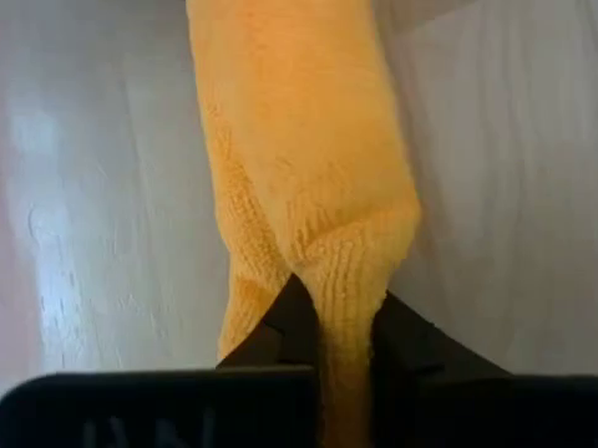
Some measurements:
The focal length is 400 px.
The orange towel at (308, 187) is how far from the camera? Tell me briefly.
Looks like 86 millimetres.
The point at (557, 317) is how far from the camera? Tell me briefly.
Looks like 84 millimetres.
The point at (496, 97) is how far from the camera? Tell me briefly.
Looks like 93 millimetres.
The point at (322, 276) is how far from the camera? Tell me briefly.
Looks like 79 millimetres.
The point at (313, 138) is how far from the camera? Tell me briefly.
Looks like 90 millimetres.
The point at (320, 285) is how far from the camera? Tell me briefly.
Looks like 79 millimetres.
How far is the point at (368, 415) from where the picture was taken? Tell me briefly.
78 millimetres, roughly.
